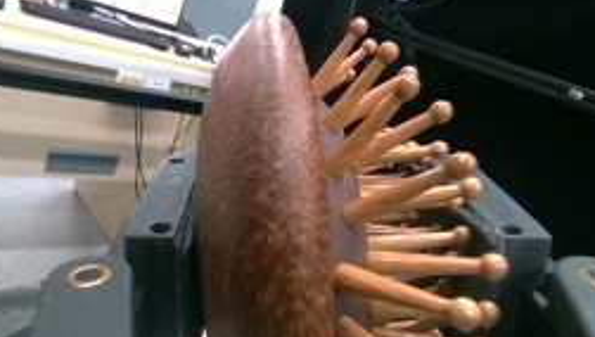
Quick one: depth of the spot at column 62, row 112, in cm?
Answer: Roughly 134 cm.
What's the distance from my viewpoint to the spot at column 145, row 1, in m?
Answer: Roughly 1.66 m.
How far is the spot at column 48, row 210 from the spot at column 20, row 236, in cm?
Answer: Roughly 21 cm.
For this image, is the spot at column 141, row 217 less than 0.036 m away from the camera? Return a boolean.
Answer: False
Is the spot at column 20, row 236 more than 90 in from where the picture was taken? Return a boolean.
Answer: False
